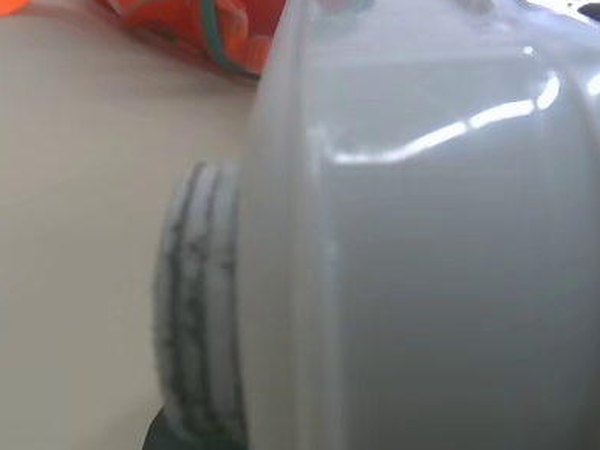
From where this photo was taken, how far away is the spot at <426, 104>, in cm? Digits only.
5.6
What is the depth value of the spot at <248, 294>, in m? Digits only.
0.051
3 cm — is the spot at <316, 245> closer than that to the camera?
No.
